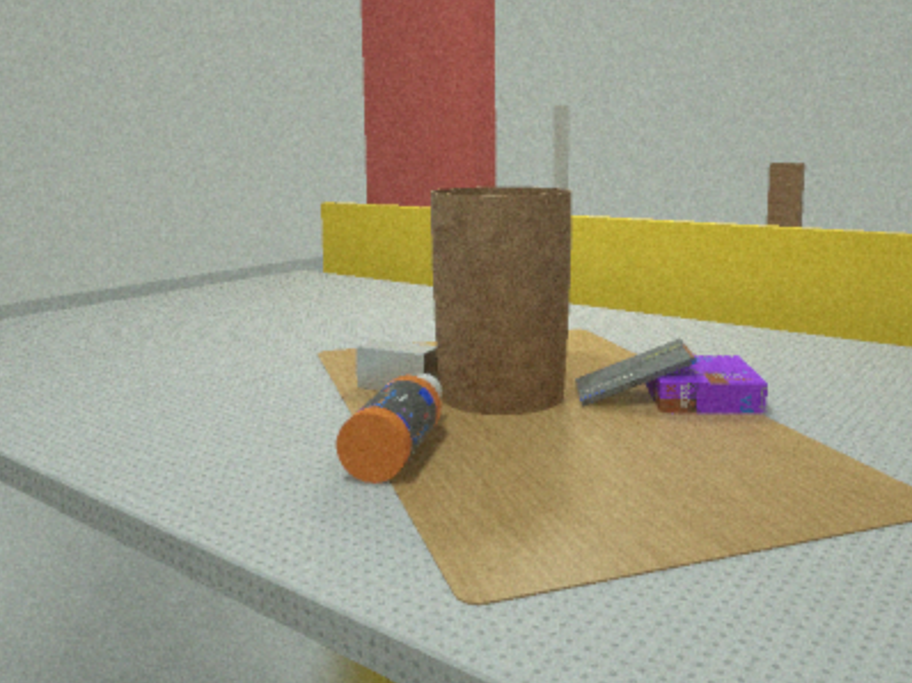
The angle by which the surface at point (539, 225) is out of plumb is 0 degrees.
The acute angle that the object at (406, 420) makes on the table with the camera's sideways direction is 76 degrees.
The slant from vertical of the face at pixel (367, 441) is 0 degrees.
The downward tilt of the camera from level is 14 degrees.
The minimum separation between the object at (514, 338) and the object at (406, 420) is 2.8 cm.
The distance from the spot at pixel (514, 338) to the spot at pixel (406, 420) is 15.8 cm.
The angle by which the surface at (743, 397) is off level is 90 degrees.
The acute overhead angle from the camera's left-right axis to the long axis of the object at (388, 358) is 26 degrees.
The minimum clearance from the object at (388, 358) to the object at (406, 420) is 6.1 cm.
